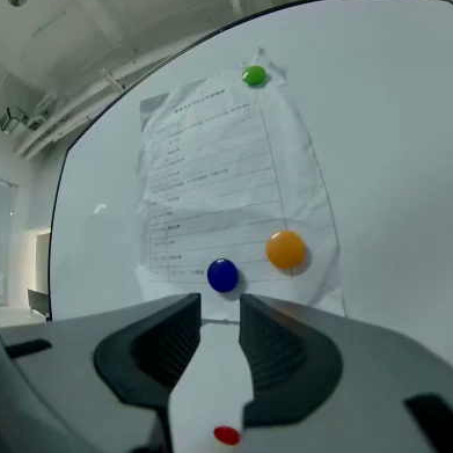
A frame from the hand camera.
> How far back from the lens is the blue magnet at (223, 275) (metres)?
Maybe 0.14 metres.
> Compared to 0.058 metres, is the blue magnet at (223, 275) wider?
no
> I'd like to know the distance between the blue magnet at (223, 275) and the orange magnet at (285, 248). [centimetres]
About 6 centimetres.
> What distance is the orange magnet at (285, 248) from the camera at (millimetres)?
Its depth is about 127 millimetres.
